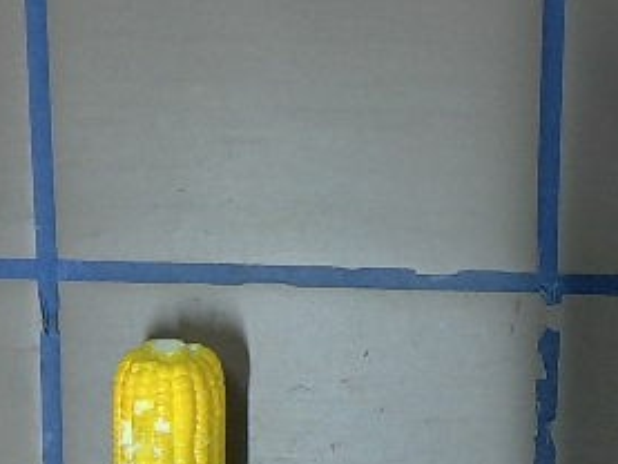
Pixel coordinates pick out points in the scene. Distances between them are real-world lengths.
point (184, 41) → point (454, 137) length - 5.2 inches
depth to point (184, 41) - 19.2 inches
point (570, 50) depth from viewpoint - 18.0 inches
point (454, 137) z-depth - 18.6 inches
